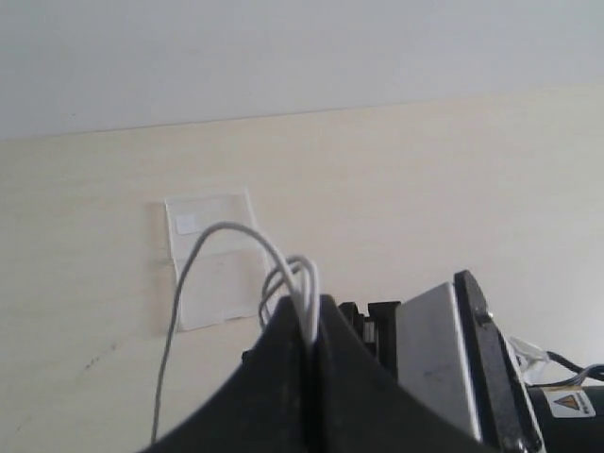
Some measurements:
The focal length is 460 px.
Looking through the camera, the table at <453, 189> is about 0.70 meters away.
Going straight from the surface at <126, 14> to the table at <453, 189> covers 0.50 meters.
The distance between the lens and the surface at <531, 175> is 0.73 meters.
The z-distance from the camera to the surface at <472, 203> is 0.68 meters.
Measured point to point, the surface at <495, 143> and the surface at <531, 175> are 0.08 meters apart.
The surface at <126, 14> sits 0.57 meters from the camera.
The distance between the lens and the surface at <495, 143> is 0.78 meters.
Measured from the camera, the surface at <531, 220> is 0.67 meters away.
